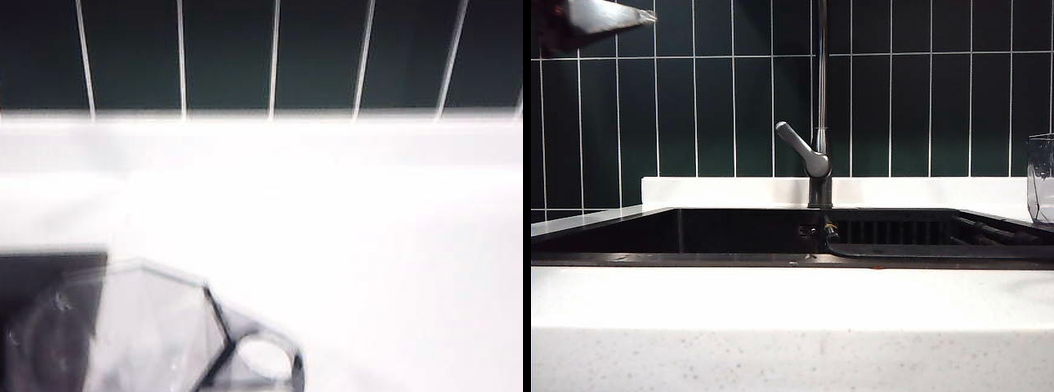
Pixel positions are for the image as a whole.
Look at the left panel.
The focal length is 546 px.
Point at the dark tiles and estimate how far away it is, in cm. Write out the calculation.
Pixel: (218, 18)
Edges: (185, 22), (271, 22)
Size in the image = 271 - 185 = 86 px
Physical size ≈ 7.0 cm
Depth = focal length * physical size / size in the image = 546 * 7.0 / 86 = 44.4 cm
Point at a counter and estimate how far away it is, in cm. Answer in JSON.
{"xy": [435, 297], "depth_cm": 36.9}
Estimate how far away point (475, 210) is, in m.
0.468
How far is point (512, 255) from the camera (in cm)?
41.5
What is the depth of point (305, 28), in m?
0.450
